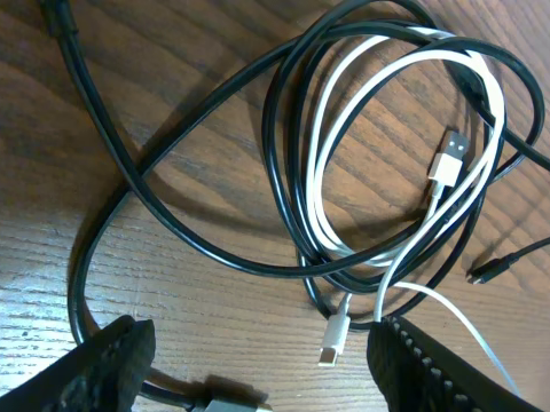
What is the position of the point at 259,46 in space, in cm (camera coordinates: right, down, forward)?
(-0.5, -5.4, 12.6)

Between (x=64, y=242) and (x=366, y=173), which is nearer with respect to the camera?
(x=64, y=242)

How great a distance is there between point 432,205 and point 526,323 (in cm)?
21.7

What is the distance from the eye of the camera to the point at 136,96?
110mm

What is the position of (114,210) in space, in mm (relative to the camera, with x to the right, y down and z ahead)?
(-50, 1, 114)

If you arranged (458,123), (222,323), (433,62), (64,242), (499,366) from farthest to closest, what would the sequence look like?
1. (499,366)
2. (458,123)
3. (433,62)
4. (222,323)
5. (64,242)

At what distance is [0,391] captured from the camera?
113mm

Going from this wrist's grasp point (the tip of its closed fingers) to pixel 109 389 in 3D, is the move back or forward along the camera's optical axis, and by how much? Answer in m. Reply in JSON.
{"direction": "back", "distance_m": 0.019}

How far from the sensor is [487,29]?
0.187m

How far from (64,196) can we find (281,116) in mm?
78

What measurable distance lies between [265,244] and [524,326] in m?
0.295

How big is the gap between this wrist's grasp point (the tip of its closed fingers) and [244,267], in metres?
0.045

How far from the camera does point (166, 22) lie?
0.357 feet

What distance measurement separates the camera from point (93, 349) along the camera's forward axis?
0.231 feet

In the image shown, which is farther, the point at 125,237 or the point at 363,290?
the point at 363,290

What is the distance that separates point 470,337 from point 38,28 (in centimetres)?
30.8

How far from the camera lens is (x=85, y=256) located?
11.3 cm

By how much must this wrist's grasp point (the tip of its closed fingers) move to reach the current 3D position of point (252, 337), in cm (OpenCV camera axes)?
(-0.6, 2.3, 6.7)

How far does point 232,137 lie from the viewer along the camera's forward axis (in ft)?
0.429

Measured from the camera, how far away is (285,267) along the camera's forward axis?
148 millimetres

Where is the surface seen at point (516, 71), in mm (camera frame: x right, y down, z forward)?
(119, -67, 186)

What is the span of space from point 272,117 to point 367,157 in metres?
0.057

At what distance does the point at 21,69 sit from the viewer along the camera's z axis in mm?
93

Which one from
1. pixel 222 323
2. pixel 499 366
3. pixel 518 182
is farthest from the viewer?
pixel 499 366

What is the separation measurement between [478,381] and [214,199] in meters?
0.095

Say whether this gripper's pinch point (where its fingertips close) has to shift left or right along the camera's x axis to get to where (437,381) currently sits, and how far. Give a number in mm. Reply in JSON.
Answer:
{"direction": "right", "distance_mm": 34}

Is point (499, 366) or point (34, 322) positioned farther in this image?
point (499, 366)
